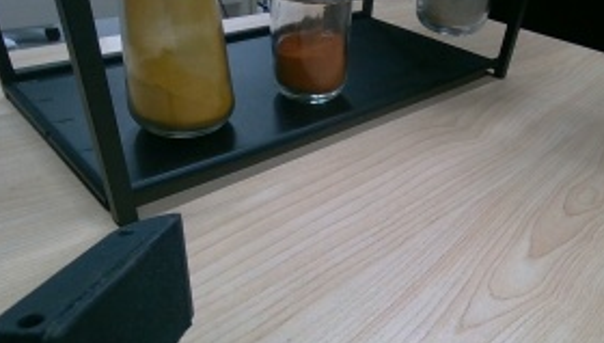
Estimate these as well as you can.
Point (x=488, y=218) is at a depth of 0.27 m.
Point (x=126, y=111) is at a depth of 0.36 m.
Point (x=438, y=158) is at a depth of 0.34 m.
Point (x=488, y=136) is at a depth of 0.36 m.
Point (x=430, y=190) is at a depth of 0.30 m.
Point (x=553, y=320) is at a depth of 0.21 m.
